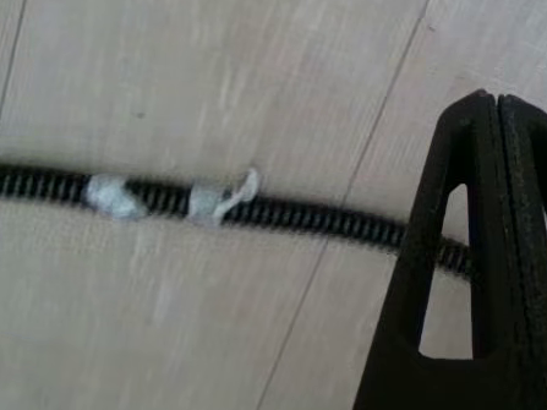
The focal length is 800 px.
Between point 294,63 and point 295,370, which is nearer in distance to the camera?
point 294,63

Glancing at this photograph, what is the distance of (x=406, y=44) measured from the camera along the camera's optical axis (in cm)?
44.6

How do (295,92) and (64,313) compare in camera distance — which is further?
(64,313)

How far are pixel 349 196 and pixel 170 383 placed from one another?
187 mm

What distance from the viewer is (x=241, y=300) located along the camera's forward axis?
535 millimetres

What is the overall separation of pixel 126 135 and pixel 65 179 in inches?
1.66

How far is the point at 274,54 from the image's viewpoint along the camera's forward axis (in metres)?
0.458

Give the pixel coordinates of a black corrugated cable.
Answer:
(10, 184)

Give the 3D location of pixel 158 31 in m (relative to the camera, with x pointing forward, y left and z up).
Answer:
(0.458, 0.062, 0.097)

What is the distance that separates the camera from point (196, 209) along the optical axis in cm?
48.2

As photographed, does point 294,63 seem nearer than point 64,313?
Yes

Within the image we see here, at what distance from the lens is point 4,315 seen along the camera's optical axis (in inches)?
21.88

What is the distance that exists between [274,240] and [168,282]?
0.075 metres

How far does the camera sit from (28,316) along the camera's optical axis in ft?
1.819

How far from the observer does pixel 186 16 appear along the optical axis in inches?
17.81

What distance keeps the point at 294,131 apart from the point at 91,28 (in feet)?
0.410

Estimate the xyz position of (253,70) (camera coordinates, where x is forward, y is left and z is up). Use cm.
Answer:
(46.3, 1.0, 7.7)

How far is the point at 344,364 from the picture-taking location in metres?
0.554
